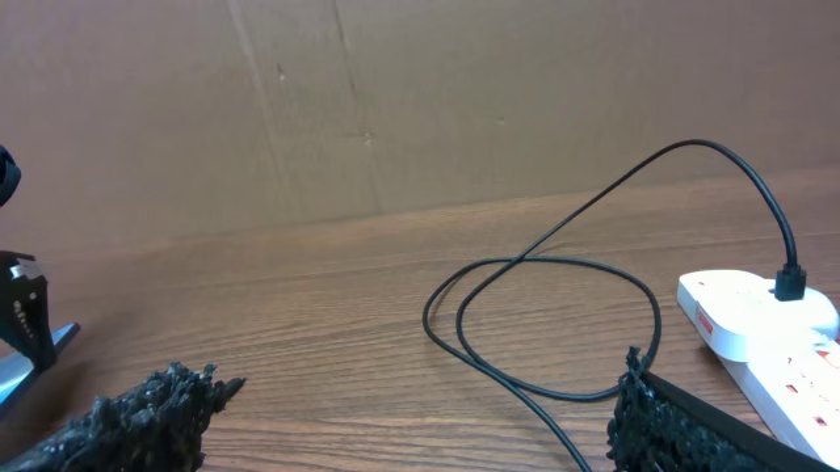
> Gripper needs to go left or right to reach the connector located at (789,290)?
Right.
